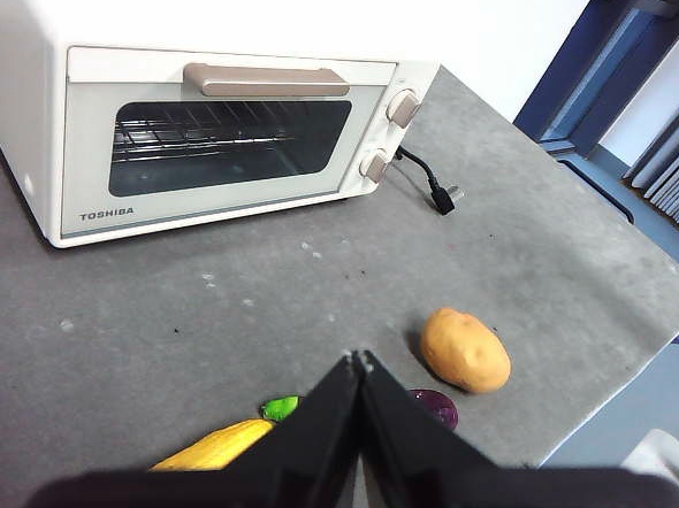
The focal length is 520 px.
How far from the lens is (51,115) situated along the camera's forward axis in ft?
1.134

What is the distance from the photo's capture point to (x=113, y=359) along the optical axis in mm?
403

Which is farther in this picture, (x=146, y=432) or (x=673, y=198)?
(x=673, y=198)

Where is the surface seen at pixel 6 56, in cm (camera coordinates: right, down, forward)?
(-24.3, -14.4, 39.3)

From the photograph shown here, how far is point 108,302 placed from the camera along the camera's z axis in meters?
0.437

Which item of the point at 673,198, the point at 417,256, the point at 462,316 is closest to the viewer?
the point at 462,316

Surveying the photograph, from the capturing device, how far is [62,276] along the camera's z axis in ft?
1.439

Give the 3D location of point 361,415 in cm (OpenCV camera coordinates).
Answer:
(0.5, 3.5, 11.2)

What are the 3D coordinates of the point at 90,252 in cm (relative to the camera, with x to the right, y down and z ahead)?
(-21.7, -0.1, 46.6)

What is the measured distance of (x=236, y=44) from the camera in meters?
0.383

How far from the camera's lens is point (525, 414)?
51.4cm

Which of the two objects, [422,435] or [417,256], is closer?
[422,435]

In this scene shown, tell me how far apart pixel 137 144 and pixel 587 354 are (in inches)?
21.30

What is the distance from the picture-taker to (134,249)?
19.12 inches

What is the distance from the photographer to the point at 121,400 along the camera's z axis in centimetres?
38.2

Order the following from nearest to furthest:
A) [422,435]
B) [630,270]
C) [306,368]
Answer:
[422,435], [306,368], [630,270]

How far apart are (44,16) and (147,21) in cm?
6.0

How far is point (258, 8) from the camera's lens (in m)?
0.439

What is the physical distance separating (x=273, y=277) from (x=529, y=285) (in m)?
0.355

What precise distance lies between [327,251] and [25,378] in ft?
1.007

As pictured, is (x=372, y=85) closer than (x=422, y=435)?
No

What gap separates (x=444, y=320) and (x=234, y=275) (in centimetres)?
20.7

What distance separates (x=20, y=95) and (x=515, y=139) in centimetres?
87.3
